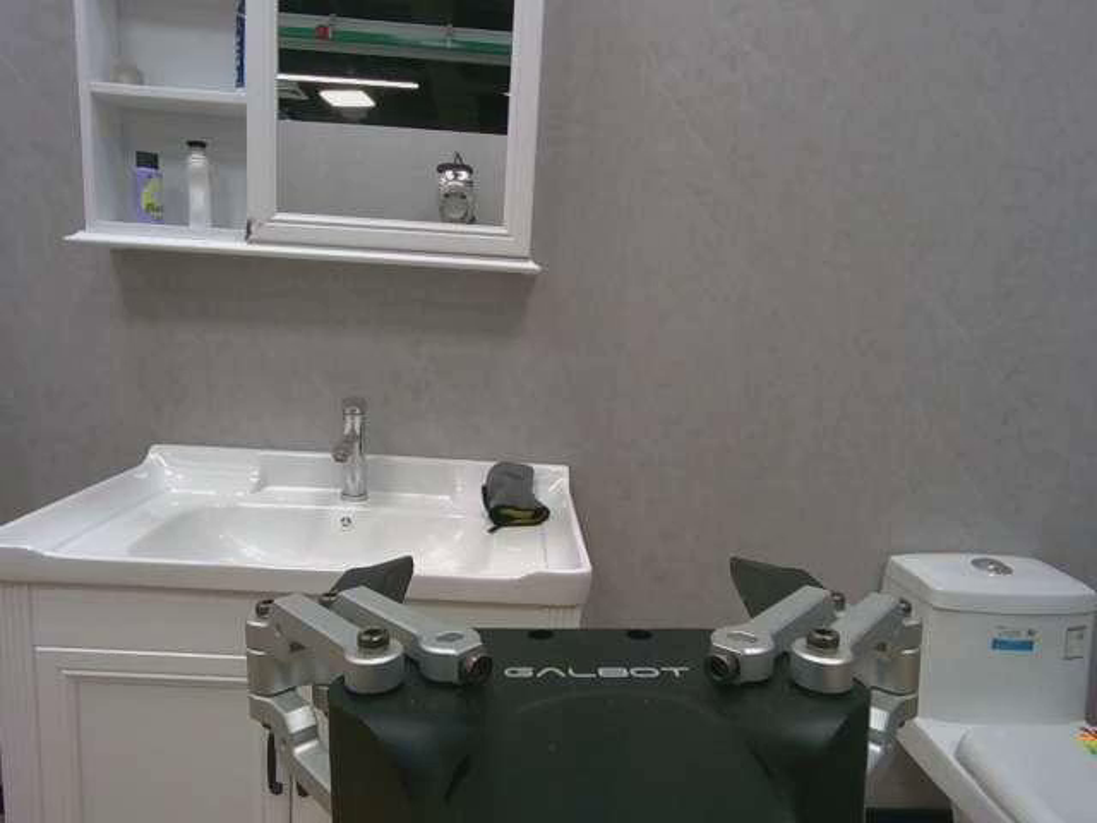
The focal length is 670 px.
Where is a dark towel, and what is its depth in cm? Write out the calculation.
Location: (511, 494)
Edge pixels: (483, 504), (534, 488)
Apparent size = √((534 - 483)² + (504 - 488)²) = 53 px
Actual size ≈ 9.5 cm
Distance = focal length · actual size / apparent size = 670 · 9.5 / 53 = 120.1 cm
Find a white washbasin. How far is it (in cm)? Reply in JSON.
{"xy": [103, 537], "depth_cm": 96.0}
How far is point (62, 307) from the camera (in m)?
1.19
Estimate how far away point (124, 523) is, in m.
1.02
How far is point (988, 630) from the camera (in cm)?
113.9
